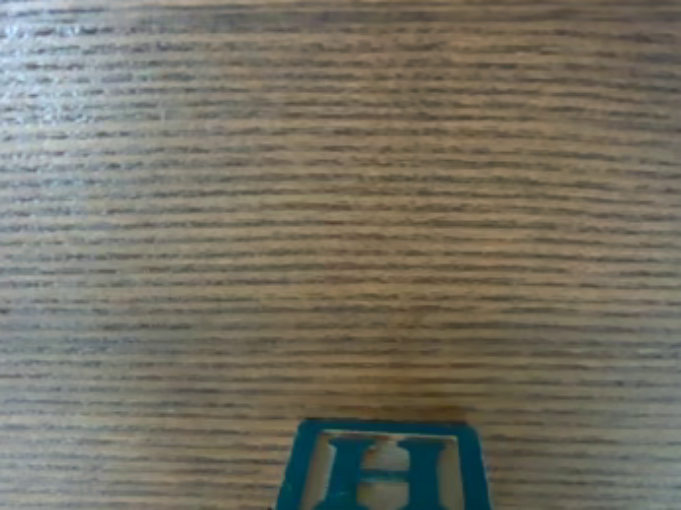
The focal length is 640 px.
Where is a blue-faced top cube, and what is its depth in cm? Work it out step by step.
Location: (384, 481)
Endpoints: (285, 481), (487, 486)
Size in pixels = √((487 − 285)² + (486 − 481)²) = 202 px
Physical size ≈ 2.8 cm
Depth = focal length × physical size ÷ size in pixels = 640 × 2.8 ÷ 202 = 8.9 cm
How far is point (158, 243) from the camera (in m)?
0.10
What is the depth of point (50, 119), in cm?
9.0
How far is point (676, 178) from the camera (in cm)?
9.3
